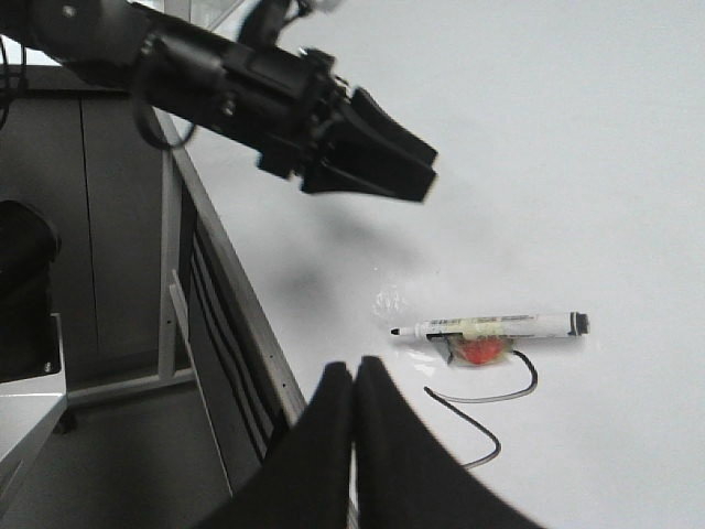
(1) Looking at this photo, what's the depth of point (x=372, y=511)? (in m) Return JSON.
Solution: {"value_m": 0.063}
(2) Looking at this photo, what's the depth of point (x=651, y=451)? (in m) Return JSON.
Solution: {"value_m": 0.306}
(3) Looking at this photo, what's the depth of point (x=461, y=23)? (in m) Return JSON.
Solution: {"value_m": 0.553}
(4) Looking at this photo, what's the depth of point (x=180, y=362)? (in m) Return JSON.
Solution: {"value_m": 1.381}
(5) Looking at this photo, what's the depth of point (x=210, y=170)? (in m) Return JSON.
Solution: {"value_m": 0.675}
